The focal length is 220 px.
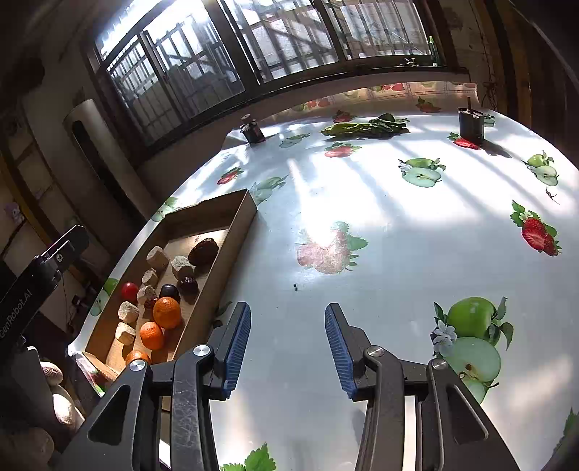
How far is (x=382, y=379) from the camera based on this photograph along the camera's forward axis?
2.39 inches

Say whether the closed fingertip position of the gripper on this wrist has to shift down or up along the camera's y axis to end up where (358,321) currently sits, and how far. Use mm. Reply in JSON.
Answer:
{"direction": "down", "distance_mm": 20}

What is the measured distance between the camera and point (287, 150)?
1.620 ft

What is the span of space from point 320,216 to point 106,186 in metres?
2.038

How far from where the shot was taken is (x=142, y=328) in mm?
195

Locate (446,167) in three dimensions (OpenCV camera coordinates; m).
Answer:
(0.240, -0.124, 0.253)

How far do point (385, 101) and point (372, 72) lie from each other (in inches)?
26.76

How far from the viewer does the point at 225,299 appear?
231 millimetres

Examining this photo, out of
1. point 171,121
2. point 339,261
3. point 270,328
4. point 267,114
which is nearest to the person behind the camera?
point 270,328

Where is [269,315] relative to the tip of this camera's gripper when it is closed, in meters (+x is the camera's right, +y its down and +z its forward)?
(-0.017, 0.023, 0.070)

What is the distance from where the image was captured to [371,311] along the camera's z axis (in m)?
0.165

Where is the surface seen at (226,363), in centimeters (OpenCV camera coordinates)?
(-2.2, 4.2, 7.3)

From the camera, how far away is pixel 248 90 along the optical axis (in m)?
1.220

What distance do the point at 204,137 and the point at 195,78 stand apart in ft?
1.690

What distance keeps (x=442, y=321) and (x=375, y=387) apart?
0.378ft

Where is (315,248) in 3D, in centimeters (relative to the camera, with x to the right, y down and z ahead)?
(3.1, -0.2, 23.7)

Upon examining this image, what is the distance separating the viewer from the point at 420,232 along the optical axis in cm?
19.9

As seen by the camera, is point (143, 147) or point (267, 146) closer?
point (267, 146)

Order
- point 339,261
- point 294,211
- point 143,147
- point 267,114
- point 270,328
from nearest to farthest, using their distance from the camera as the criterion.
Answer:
point 270,328, point 339,261, point 294,211, point 267,114, point 143,147

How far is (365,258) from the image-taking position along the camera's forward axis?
0.669 feet

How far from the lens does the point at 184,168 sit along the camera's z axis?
163.0 centimetres

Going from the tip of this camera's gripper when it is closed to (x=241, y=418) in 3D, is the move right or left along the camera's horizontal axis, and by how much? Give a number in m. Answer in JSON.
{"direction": "left", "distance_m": 0.036}

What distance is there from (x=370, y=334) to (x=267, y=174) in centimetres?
36.1

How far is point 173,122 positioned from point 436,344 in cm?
215.9

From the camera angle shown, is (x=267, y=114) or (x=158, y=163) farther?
(x=158, y=163)

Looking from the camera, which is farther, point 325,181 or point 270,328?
point 325,181

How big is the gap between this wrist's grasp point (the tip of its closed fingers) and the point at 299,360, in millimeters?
58
